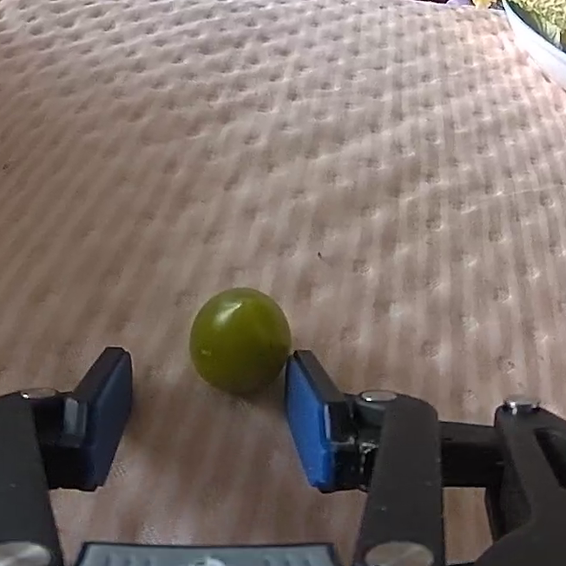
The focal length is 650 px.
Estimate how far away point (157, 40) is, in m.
0.33
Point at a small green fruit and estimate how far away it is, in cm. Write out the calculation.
Location: (242, 338)
Endpoints: (216, 387), (263, 293)
Span in pixels = sqrt((263 - 216)**2 + (387 - 293)**2) = 105 px
Real span ~ 2.8 cm
Distance from the camera = focal length * real span / span in pixels = 650 * 2.8 / 105 = 17.3 cm
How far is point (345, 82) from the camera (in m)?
0.31
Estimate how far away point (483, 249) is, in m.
0.22
